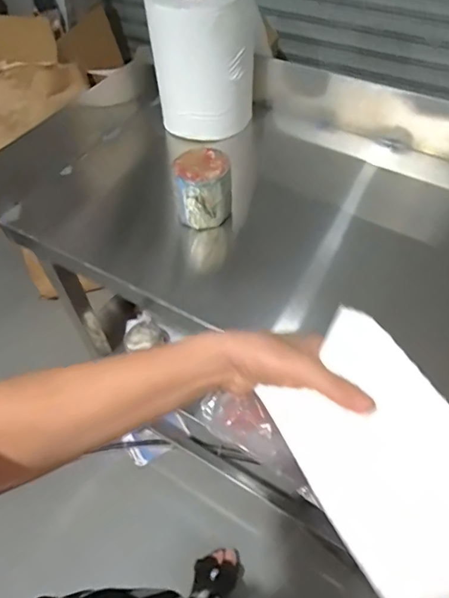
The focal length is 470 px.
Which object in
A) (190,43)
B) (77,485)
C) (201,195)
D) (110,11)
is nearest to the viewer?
(201,195)

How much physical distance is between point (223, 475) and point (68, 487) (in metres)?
0.453

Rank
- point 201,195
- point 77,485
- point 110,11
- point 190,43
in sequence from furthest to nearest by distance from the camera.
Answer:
point 110,11 → point 77,485 → point 190,43 → point 201,195

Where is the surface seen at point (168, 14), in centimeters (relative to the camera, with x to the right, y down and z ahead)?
(-8.9, -45.4, 72.8)

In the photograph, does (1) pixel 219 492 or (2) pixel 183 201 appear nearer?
(2) pixel 183 201

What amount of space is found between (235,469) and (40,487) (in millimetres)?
562

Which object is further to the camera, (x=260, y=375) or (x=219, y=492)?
(x=219, y=492)

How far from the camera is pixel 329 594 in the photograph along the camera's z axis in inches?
49.53

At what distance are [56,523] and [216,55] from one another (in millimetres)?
1295

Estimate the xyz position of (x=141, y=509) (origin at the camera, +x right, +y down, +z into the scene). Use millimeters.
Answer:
(-245, 623, 1398)

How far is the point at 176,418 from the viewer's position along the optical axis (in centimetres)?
142.9

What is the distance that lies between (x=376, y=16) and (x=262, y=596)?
84.47 inches

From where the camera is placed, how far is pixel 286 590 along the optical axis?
1223mm

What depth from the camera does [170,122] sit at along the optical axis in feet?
2.930

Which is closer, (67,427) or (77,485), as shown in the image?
(67,427)

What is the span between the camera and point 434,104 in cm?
78.9

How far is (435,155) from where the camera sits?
2.698ft

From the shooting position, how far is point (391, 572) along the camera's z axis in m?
0.291

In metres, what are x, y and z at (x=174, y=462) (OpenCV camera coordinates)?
(-0.152, 0.497, 1.429)

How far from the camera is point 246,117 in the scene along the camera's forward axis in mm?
890

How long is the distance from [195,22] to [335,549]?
127.1 centimetres

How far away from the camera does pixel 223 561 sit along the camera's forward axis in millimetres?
1160

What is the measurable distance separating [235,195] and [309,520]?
2.981ft
